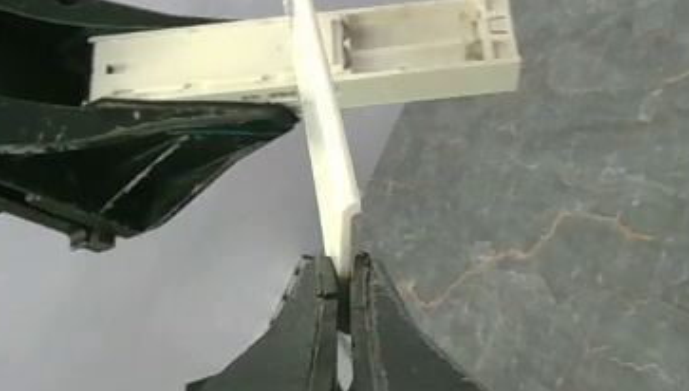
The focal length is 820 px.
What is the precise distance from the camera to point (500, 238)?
1.810ft

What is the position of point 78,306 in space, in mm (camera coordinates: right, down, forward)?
(-250, 104, 776)

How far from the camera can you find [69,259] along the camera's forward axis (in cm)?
75.8

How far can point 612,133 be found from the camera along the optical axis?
48.7cm

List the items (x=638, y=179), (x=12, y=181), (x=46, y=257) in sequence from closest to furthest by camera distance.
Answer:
(x=12, y=181)
(x=638, y=179)
(x=46, y=257)

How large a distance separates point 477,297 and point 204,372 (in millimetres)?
388

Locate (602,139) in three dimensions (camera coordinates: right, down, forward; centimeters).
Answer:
(15.6, -3.4, 49.2)

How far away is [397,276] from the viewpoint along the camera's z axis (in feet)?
2.15

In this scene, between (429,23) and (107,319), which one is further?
(107,319)

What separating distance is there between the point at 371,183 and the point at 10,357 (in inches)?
14.75

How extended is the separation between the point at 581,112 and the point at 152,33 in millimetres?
316

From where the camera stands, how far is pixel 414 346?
99 mm

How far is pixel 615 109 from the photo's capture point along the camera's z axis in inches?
19.36

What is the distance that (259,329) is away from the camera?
844 mm

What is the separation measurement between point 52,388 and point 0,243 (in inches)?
6.15

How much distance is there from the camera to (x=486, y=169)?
0.59m

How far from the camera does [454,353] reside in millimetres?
551

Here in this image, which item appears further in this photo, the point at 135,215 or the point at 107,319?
the point at 107,319

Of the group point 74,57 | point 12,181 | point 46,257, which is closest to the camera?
point 12,181

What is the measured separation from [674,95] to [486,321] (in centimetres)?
18.3

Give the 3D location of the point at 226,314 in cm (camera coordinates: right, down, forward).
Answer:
(-11.8, 11.9, 82.7)

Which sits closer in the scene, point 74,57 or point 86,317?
point 74,57

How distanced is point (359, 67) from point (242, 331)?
639mm
